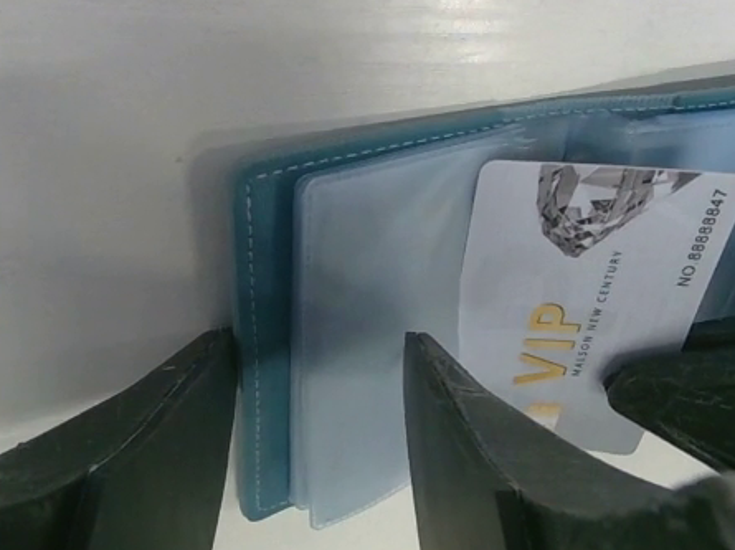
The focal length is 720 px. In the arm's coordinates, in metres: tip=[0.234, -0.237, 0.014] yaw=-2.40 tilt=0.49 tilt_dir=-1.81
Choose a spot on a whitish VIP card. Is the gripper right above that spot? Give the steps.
Whitish VIP card: at (597, 238)
Where the gripper would land: (317, 339)
Gap right in the picture ≈ 0.062 m
Gap up in the picture ≈ 0.013 m
Picture right, in the arm's axes = (cos(yaw), sin(yaw)) = (cos(-2.40), sin(-2.40)) = (-0.737, -0.675)
Picture up, in the arm's axes = (-sin(yaw), cos(yaw)) = (0.675, -0.737)
Move = gap right × picture right + gap up × picture up = 0.062 × (-0.737, -0.675) + 0.013 × (0.675, -0.737) = (-0.037, -0.051) m
Goal = tip + move = (0.234, -0.237) + (-0.037, -0.051) = (0.197, -0.288) m
Distance to move = √((-0.037)² + (-0.051)²) = 0.063 m
Lined up (within 0.02 m)? 0.063 ≥ 0.02, so no
